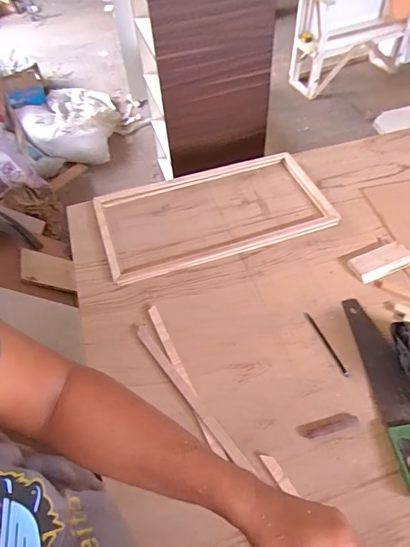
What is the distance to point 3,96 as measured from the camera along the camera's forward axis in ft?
7.06

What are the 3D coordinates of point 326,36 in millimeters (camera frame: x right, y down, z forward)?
(723, -1415, 2401)

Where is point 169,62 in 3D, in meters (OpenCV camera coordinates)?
(-0.134, -0.798, 1.524)

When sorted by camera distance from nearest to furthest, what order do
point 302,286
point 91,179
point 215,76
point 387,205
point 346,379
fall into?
point 346,379
point 302,286
point 387,205
point 215,76
point 91,179

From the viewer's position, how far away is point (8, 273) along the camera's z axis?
166.5 centimetres

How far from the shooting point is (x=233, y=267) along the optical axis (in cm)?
102.9

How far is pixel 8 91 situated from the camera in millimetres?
2193

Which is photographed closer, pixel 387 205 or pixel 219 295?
pixel 219 295

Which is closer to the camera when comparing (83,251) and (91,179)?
(83,251)

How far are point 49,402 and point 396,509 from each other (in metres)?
0.64

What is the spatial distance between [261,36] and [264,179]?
27.88 inches

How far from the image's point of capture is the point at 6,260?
5.448ft

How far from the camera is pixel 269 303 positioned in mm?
967

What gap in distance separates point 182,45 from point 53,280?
1.08 meters

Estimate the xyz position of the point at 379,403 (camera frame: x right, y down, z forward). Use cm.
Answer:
(34.7, 25.9, 80.0)

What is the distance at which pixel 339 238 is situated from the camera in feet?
3.47

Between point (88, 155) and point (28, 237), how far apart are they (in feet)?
2.23

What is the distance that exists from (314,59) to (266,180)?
172.9 centimetres

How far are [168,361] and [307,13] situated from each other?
2370 millimetres

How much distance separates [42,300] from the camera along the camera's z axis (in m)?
1.70

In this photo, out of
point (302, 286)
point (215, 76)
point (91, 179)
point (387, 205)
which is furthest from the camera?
point (91, 179)

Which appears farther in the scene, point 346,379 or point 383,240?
point 383,240

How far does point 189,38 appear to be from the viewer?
1484 millimetres
